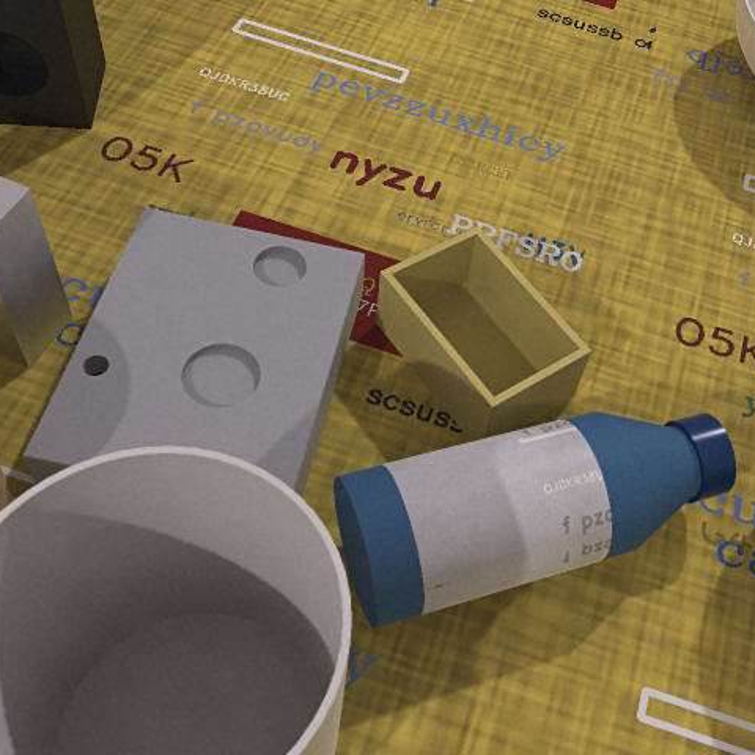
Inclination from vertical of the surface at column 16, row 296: 0 deg
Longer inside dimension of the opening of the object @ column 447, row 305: 65 mm
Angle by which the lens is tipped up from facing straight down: 34 deg
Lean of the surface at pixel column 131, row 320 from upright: 90 deg
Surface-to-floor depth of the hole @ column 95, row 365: 10 mm
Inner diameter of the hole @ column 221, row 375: 27 mm
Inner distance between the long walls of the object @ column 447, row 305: 40 mm
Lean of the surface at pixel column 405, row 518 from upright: 81 deg
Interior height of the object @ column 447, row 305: 29 mm
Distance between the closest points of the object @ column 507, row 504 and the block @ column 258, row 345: 12 mm
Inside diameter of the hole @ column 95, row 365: 9 mm
